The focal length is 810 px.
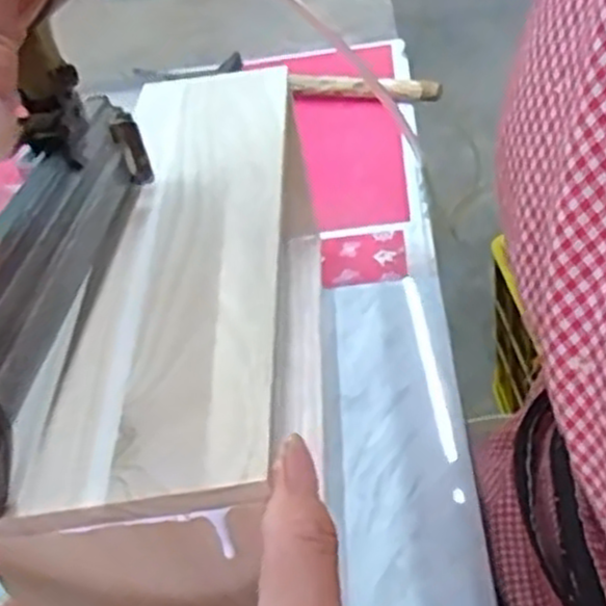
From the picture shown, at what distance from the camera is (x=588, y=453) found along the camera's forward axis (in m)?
0.19

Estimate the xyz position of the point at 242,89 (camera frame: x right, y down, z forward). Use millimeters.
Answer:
(-33, -123, 485)

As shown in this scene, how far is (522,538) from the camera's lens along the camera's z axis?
0.36m

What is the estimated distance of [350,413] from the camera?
1.403 feet

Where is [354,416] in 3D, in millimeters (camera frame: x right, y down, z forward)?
(28, 61, 426)

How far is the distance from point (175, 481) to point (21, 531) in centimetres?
4.6

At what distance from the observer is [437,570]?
341 mm

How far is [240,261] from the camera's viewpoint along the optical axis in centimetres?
33.1

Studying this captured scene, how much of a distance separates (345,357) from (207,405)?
0.21m

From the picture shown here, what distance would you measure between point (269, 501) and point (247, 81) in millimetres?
323

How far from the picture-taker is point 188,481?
235 millimetres

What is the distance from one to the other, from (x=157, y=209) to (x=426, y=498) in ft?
0.60

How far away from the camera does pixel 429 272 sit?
20.97 inches

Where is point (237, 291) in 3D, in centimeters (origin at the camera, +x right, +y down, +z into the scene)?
(-2.4, -0.4, 31.1)

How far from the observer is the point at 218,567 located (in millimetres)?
257

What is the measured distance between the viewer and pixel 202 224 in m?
0.37

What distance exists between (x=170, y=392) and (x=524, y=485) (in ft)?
0.60
